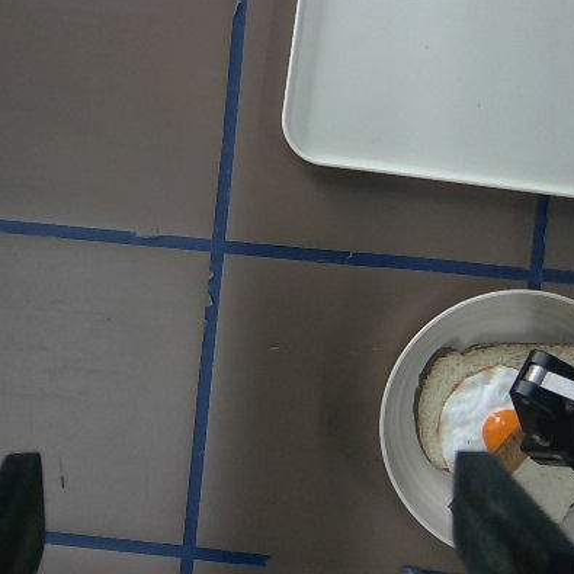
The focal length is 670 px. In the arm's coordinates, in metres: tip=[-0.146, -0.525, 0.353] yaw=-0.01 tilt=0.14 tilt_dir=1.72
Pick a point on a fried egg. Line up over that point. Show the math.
Fried egg: pixel (478, 420)
Going straight down, the gripper lands at: (221, 315)
Error right in the image ~ 0.184 m
Error up in the image ~ -0.076 m
Image right, in the arm's axes = (cos(yaw), sin(yaw)) = (cos(-0.01), sin(-0.01)) = (1.000, -0.010)
Image up, in the arm's axes = (-sin(yaw), cos(yaw)) = (0.010, 1.000)
Move = error right * image right + error up * image up = 0.184 * (1.000, -0.010) + (-0.076) * (0.010, 1.000) = (0.183, -0.078) m
Target = tip + move = (-0.146, -0.525) + (0.183, -0.078) = (0.037, -0.603) m
Distance to move = sqrt(0.183**2 + (-0.078)**2) = 0.199 m
Already lined up (within 0.02 m)? 0.199 >= 0.02, so no
